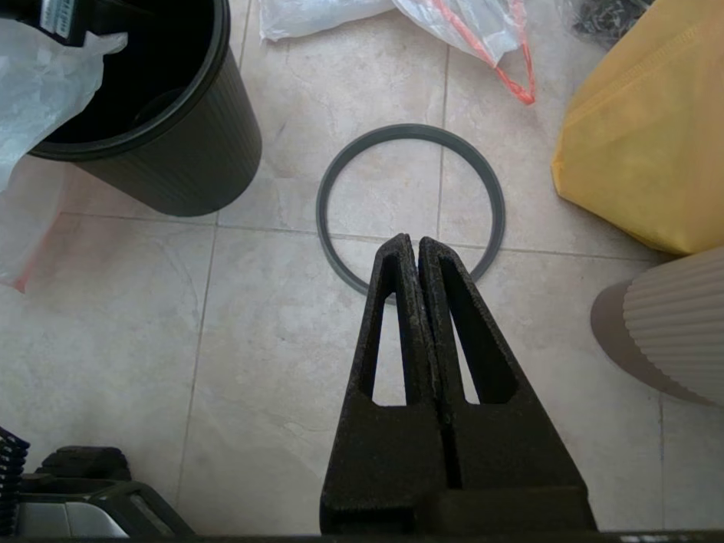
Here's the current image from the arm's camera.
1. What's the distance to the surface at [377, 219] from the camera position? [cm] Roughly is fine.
68 centimetres.
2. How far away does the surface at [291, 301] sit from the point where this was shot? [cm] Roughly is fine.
66 centimetres.
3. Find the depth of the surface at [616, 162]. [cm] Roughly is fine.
56 centimetres.
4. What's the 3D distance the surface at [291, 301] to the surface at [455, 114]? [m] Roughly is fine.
0.35 metres.
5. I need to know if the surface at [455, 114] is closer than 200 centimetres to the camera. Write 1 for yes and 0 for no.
1
